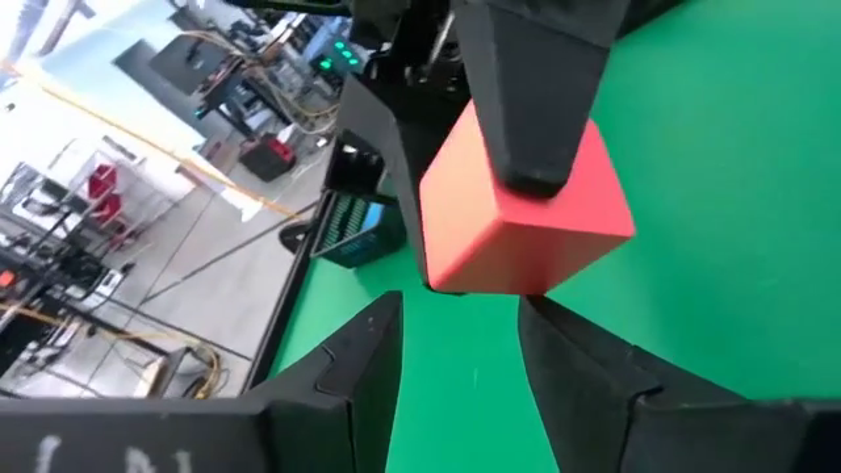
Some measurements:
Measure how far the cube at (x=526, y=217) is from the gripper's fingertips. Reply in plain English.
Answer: The cube at (x=526, y=217) lies roughly 4.7cm from the fingertips.
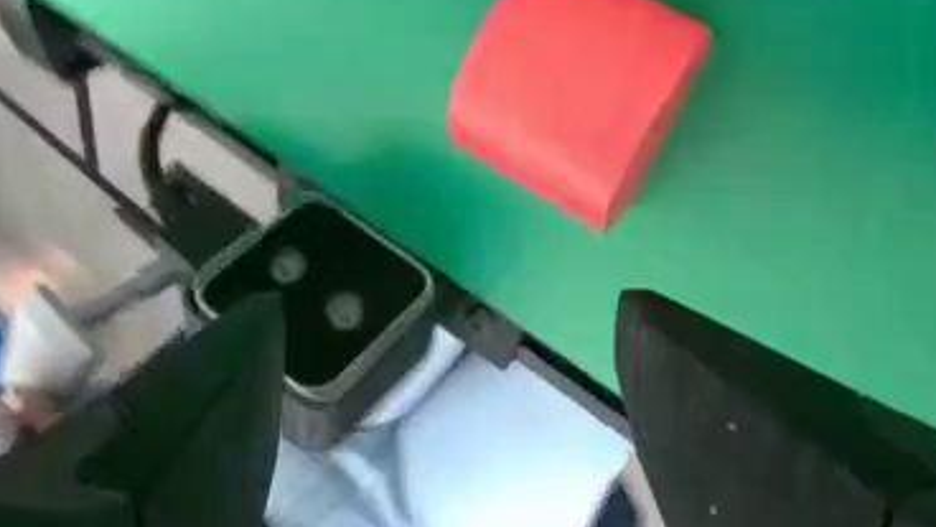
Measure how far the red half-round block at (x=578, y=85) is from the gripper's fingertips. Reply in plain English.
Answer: The red half-round block at (x=578, y=85) lies roughly 4.8cm from the fingertips.
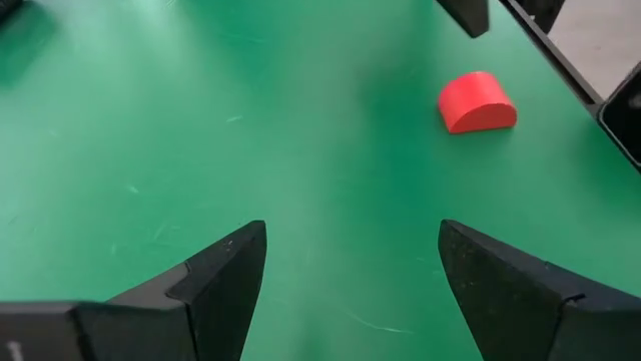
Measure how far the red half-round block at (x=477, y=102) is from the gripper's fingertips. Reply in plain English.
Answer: The red half-round block at (x=477, y=102) lies roughly 12.1cm from the fingertips.
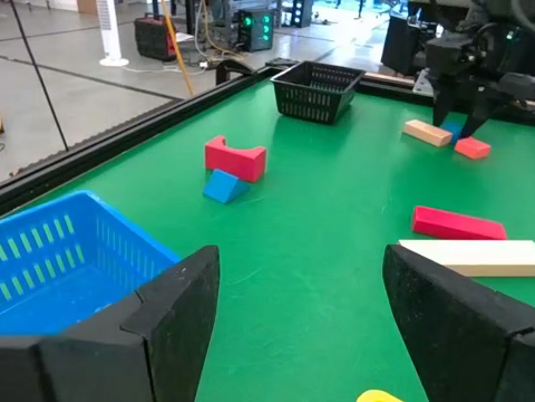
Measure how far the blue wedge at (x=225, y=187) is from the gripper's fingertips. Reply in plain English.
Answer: The blue wedge at (x=225, y=187) lies roughly 25.1cm from the fingertips.
